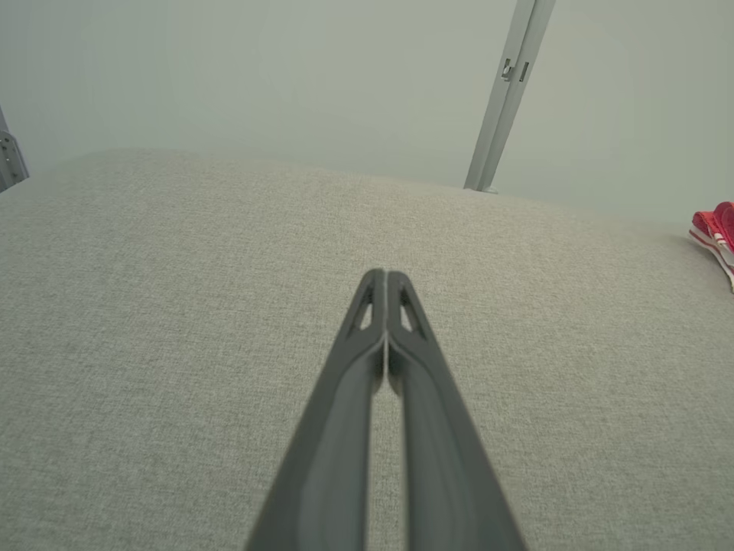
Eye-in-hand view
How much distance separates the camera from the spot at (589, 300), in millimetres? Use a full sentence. The distance from the camera to the spot at (589, 300) is 300 mm.
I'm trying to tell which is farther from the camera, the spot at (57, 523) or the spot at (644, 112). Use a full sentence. Of the pair the spot at (57, 523) and the spot at (644, 112), the one farther out is the spot at (644, 112).
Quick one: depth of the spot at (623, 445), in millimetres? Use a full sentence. The distance from the camera to the spot at (623, 445) comes out to 209 mm.
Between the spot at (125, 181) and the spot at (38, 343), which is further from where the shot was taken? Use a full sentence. Of the spot at (38, 343) and the spot at (125, 181), the one with the larger depth is the spot at (125, 181).
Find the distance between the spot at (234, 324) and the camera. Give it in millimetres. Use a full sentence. From where the picture was taken, the spot at (234, 324) is about 238 mm away.
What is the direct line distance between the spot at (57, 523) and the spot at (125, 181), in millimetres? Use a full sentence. Taking depth into account, the spot at (57, 523) and the spot at (125, 181) are 310 mm apart.
